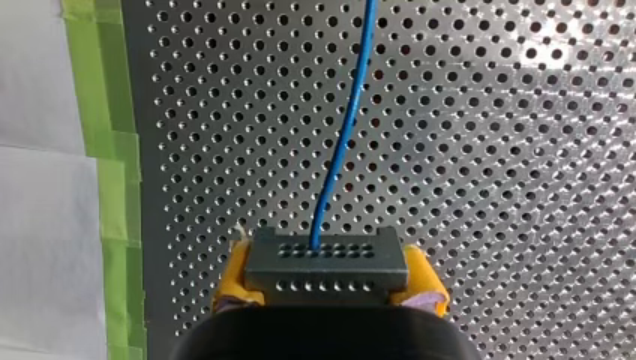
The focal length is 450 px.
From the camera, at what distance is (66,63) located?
39.3 cm

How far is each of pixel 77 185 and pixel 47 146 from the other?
44 millimetres

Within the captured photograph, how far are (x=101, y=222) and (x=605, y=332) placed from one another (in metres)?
0.502

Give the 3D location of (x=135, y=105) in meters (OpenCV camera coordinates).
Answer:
(-0.163, -0.077, 0.401)

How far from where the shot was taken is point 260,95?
39.6cm

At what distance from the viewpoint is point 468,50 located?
366 millimetres

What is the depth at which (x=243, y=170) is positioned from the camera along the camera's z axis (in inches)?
16.27

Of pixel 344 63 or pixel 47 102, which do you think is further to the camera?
pixel 47 102

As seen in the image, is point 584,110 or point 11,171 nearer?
point 584,110

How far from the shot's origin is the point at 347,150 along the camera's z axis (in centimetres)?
40.0

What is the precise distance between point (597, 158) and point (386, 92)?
7.46 inches

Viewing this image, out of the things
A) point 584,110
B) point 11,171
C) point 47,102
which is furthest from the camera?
point 11,171

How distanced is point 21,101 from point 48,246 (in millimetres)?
148

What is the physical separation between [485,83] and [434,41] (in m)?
0.055

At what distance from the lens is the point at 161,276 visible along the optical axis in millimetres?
456

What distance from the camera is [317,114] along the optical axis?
1.287 feet

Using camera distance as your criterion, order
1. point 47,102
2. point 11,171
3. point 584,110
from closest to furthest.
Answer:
point 584,110 < point 47,102 < point 11,171

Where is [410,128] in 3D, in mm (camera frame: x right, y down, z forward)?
(78, -56, 390)

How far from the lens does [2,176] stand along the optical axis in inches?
17.19

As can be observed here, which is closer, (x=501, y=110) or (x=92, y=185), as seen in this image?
(x=501, y=110)

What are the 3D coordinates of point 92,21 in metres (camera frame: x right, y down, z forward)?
(-0.191, -0.143, 0.380)

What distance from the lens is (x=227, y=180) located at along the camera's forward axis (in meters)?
0.418

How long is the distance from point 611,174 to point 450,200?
5.34 inches
